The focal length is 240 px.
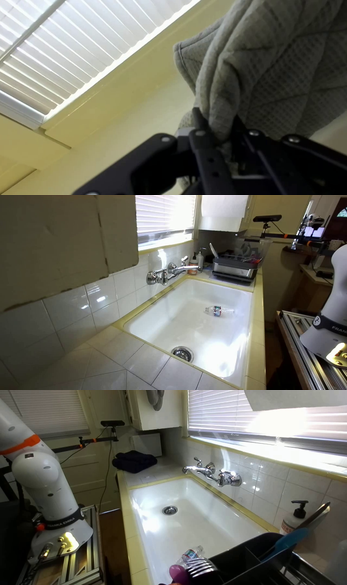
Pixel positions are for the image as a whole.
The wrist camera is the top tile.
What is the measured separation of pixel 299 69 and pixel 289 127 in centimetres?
4.3

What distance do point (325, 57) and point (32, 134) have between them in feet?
1.828

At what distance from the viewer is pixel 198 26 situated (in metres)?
0.433

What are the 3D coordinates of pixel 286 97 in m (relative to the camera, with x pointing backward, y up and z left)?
(-0.156, 0.000, -0.073)

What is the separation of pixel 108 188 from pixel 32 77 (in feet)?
1.475

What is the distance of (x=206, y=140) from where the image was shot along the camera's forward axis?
11.8 cm

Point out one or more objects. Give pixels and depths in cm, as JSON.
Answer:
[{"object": "grey quilted cloth", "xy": [284, 60], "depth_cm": 14.3}]

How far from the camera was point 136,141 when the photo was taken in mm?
441

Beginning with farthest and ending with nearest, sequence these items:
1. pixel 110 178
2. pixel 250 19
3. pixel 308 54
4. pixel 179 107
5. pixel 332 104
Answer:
pixel 179 107 > pixel 332 104 > pixel 308 54 > pixel 250 19 > pixel 110 178

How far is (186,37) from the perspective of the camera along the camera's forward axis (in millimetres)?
443

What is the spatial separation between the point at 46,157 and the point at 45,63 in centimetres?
25.4

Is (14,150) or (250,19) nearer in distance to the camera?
(250,19)

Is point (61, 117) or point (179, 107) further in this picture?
point (61, 117)

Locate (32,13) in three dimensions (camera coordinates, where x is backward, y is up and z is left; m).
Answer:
(-0.378, 0.135, 0.227)

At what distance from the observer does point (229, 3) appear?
0.416 meters

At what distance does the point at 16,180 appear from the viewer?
640mm

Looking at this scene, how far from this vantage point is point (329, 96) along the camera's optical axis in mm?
162

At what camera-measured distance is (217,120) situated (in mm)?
137
